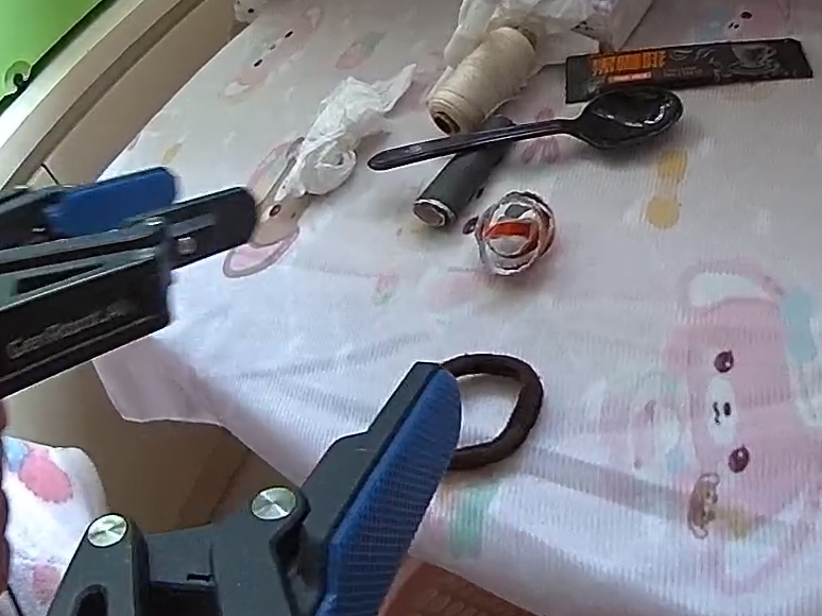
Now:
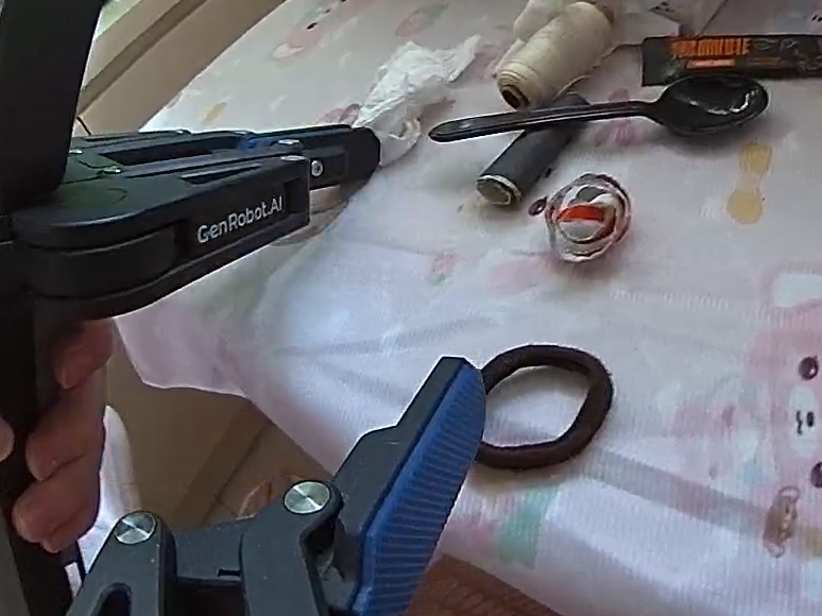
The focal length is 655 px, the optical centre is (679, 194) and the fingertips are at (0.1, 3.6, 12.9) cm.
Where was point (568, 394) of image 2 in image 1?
[502, 398]
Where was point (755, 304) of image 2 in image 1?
[673, 304]
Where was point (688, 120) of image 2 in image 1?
[607, 134]
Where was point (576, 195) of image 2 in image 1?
[503, 213]
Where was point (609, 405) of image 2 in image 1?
[539, 406]
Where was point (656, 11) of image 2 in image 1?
[577, 30]
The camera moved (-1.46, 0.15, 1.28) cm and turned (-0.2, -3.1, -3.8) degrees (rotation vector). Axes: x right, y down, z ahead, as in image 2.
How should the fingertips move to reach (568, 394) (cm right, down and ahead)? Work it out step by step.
Same point in image 1: (502, 398)
Lens distortion: too large to triangulate
Depth ≈ 16.3 cm
Right of the camera ≈ -2.9 cm
Down from the camera ≈ 5.2 cm
From the fingertips = (right, down, depth) − fingertips = (-2.9, 5.2, 16.3) − (0.1, 3.6, 12.9) = (-3.0, 1.6, 3.4) cm
Would the fingertips close on that exact spot? no
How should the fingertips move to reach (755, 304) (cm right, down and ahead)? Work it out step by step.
Same point in image 1: (673, 304)
Lens distortion: small
With the camera's turn undone = (673, 304) rotated by (0.2, 3.1, 3.8) degrees = (701, 302)
Disparity in x = 701 − 755 = -54 px
Pixels from centre = 701 − 679 = 22 px
Depth = (focal length × move right − pixels from centre × move ahead) ÷ disparity = (655 × (-1.46) − 22 × 1.28) ÷ (-54) = (-956.3 − 28.16) ÷ (-54) = -984.46 ÷ (-54) = 18.2 cm
Right of the camera = (x − centre x) × depth ÷ focal length = (755 − 679) × 18.2 ÷ 655 = 2.1 cm
Down from the camera = (y − centre y) × depth ÷ focal length = (304 − 194) × 18.2 ÷ 655 = 3.1 cm
From the fingertips = (right, down, depth) − fingertips = (2.1, 3.1, 18.2) − (0.1, 3.6, 12.9) = (2.0, -0.5, 5.3) cm
Would the fingertips close on that exact spot? no
